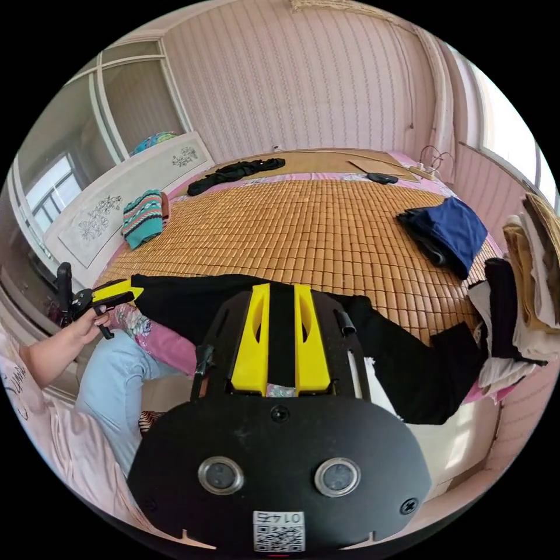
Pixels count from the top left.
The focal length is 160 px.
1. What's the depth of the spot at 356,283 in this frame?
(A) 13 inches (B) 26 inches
(A) 13 inches
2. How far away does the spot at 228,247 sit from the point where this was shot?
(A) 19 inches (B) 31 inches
(A) 19 inches
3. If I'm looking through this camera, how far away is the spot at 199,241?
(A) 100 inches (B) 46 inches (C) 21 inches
(C) 21 inches
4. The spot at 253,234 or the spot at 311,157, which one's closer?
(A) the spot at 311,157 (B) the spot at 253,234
(B) the spot at 253,234
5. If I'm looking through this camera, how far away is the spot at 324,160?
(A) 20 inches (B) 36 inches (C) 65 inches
(B) 36 inches
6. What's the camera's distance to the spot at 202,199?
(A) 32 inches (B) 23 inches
(A) 32 inches
